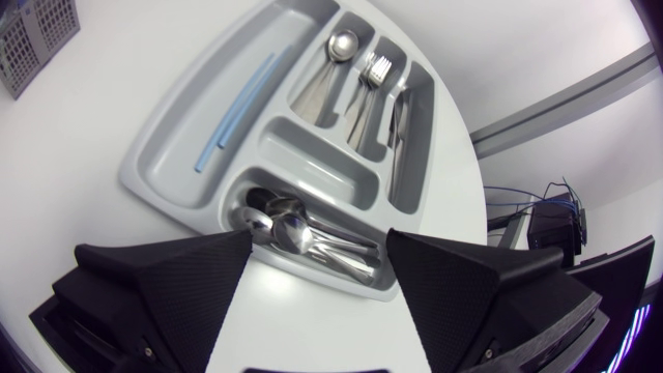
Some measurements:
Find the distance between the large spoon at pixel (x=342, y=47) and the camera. 31.1 centimeters
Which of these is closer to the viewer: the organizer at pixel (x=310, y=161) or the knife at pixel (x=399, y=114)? The organizer
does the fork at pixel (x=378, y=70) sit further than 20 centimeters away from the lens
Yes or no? Yes
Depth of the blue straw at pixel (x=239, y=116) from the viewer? 22.2 centimeters
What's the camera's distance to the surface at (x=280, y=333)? 18.5 centimeters
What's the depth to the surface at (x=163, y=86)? 19.5 centimeters
